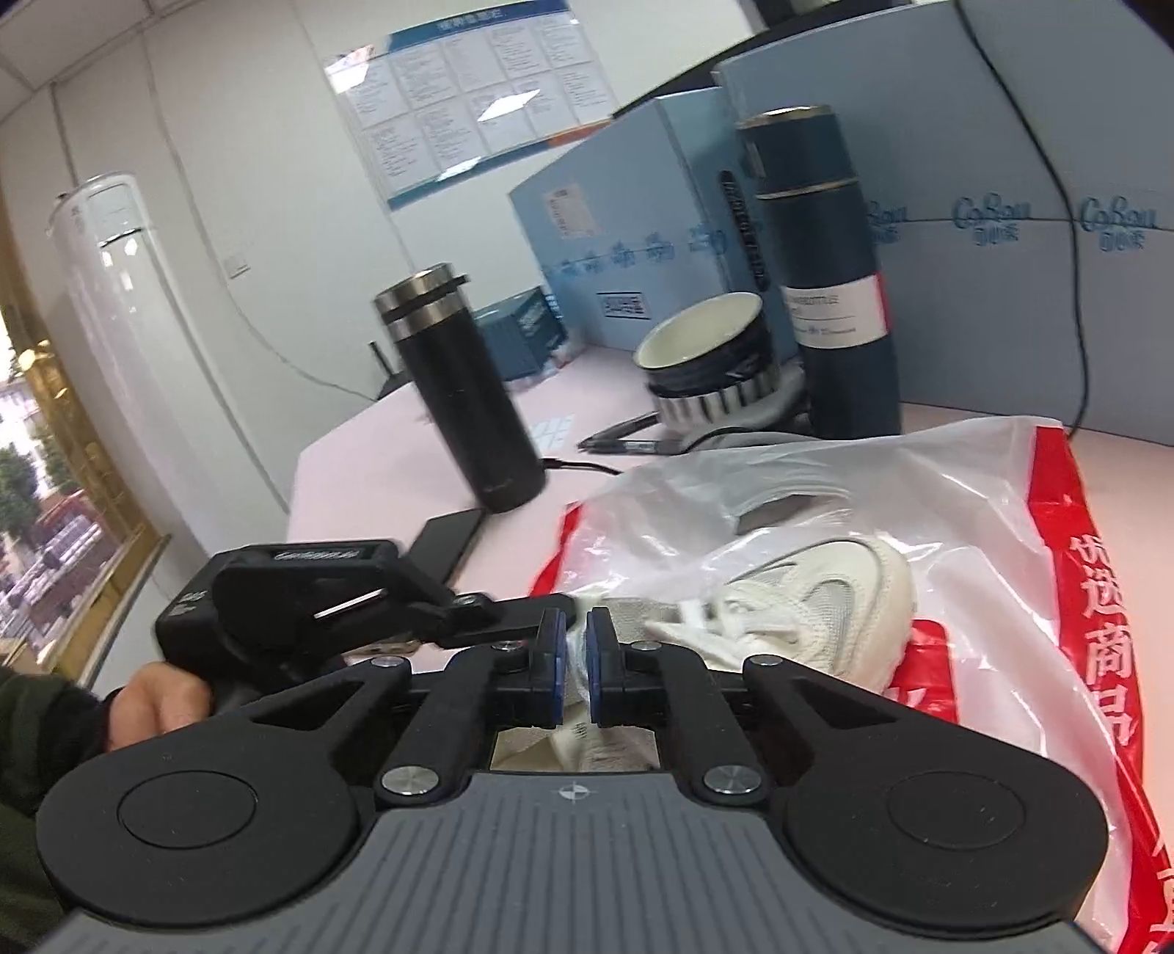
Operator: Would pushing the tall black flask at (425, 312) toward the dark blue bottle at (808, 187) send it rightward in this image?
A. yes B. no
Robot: A.
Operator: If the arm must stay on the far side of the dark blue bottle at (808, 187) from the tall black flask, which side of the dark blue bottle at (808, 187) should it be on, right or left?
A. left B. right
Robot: B.
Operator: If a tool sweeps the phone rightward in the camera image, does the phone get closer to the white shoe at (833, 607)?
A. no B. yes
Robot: B.
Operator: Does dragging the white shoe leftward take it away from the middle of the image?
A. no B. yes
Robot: A.
